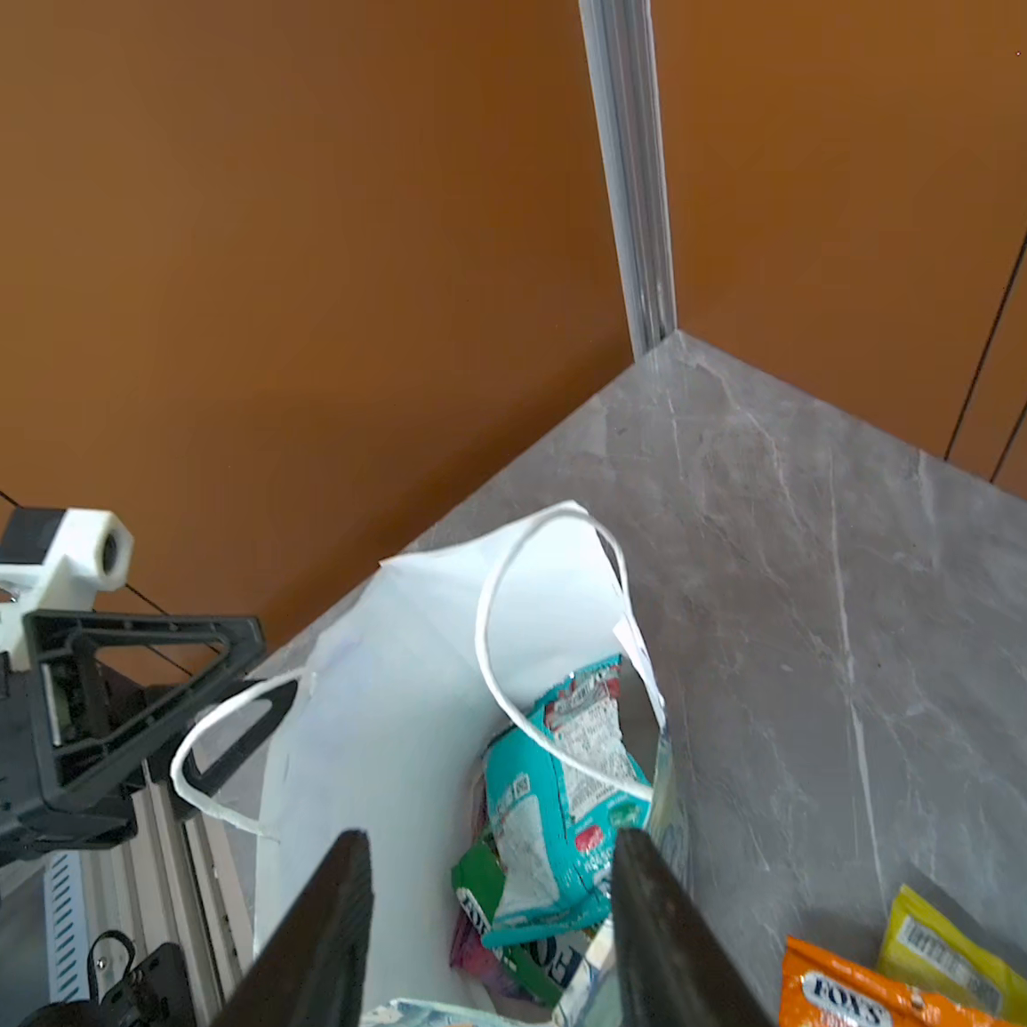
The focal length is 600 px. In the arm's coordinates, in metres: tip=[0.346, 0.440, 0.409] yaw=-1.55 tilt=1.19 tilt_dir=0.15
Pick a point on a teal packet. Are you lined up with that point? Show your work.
Teal packet: pixel (566, 786)
Where the gripper would land if lowered straight down: (677, 1020)
Offset right in the image ≈ -0.042 m
Offset up in the image ≈ 0.106 m
Image right, in the arm's axes = (cos(yaw), sin(yaw)) = (cos(-1.55), sin(-1.55)) = (0.021, -1.000)
Image up, in the arm's axes = (-sin(yaw), cos(yaw)) = (1.000, 0.021)
Move = offset right × image right + offset up × image up = -0.042 × (0.021, -1.000) + 0.106 × (1.000, 0.021) = (0.105, 0.044) m
New position = tip + move = (0.346, 0.440) + (0.105, 0.044) = (0.451, 0.484) m
Distance to move = √(0.105² + 0.044²) = 0.114 m
Lined up (within 0.02 m)? 0.114 ≥ 0.02, so no
